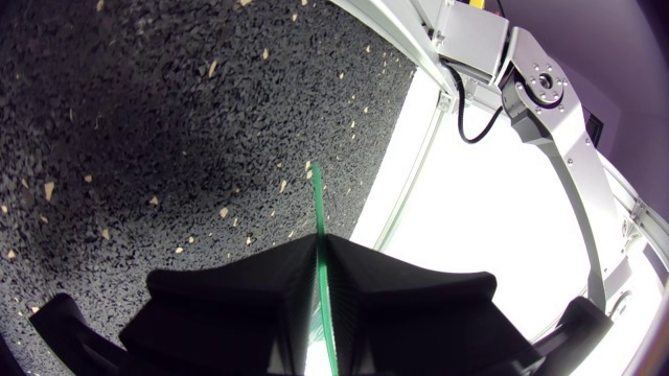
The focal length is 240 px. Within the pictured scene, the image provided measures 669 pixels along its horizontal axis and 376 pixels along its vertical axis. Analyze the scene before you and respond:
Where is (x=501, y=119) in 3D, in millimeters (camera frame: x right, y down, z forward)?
(448, -144, 469)

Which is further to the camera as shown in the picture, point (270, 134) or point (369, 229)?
point (369, 229)

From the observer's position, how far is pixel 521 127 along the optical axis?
15.8cm

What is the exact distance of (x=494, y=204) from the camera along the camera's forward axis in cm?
52.1

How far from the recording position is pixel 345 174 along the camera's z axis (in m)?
0.196

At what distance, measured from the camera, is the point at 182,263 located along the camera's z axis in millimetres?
89

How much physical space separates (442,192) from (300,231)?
54.9 centimetres

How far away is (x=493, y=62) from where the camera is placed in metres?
0.141

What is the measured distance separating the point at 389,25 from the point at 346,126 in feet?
0.240

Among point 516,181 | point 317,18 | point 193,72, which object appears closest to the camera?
point 193,72

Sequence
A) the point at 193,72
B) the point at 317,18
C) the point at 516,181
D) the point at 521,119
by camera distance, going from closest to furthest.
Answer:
1. the point at 193,72
2. the point at 317,18
3. the point at 521,119
4. the point at 516,181

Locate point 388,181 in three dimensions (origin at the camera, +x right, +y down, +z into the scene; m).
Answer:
(0.115, 0.009, 0.421)

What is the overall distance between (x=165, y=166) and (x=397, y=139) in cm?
32.7

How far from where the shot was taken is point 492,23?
0.419 feet

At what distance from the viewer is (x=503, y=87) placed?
163mm

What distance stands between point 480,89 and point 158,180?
0.600m

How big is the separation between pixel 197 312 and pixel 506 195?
0.689 m

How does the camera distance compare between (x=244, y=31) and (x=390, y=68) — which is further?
(x=390, y=68)

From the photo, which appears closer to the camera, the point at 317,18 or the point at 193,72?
the point at 193,72

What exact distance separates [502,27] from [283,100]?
0.188 metres

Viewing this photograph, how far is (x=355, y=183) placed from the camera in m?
0.230

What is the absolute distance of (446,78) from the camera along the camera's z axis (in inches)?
10.25

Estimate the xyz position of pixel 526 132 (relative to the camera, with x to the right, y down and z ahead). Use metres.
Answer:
(0.182, -0.040, 0.154)
